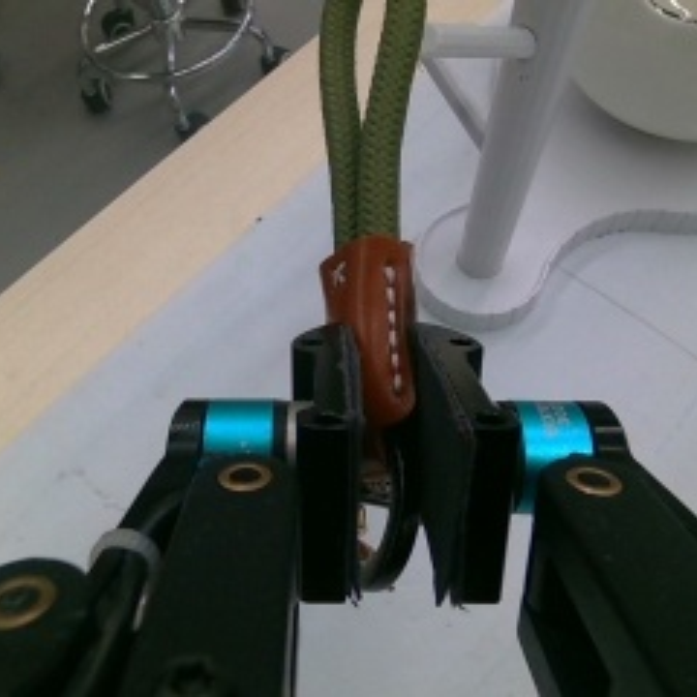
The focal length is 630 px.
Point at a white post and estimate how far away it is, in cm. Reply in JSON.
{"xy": [518, 161], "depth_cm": 20.7}
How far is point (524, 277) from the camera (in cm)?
27.4
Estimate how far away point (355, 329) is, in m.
0.110
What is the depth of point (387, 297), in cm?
11.2
